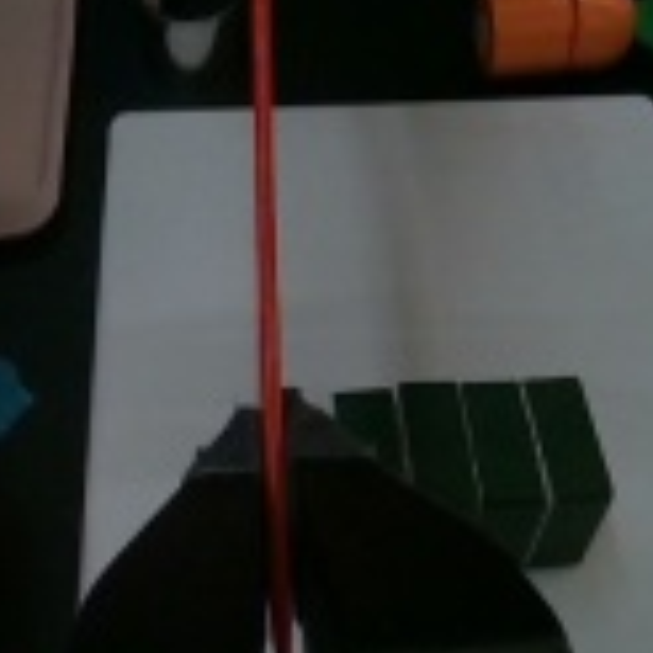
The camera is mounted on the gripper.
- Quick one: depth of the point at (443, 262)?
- approximately 15.0 inches
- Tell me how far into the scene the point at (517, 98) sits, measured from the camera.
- approximately 18.0 inches
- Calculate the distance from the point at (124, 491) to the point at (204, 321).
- approximately 2.8 inches
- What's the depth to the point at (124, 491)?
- approximately 12.3 inches
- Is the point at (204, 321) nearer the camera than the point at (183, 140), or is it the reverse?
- the point at (204, 321)
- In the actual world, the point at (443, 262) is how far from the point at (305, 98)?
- approximately 4.6 inches
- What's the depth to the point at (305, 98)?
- approximately 17.7 inches
